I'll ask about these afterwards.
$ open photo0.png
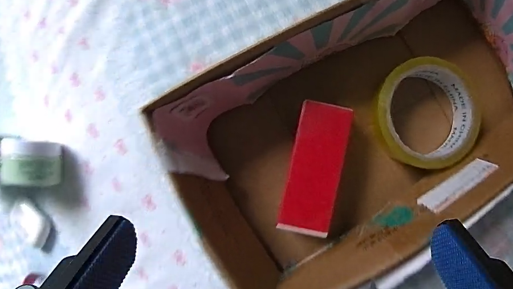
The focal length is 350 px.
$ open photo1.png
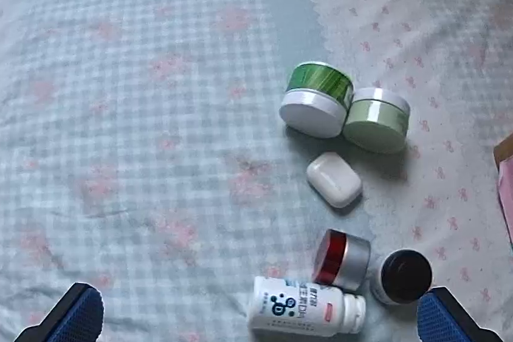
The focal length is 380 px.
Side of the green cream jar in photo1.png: right.
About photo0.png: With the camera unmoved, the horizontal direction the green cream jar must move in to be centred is right.
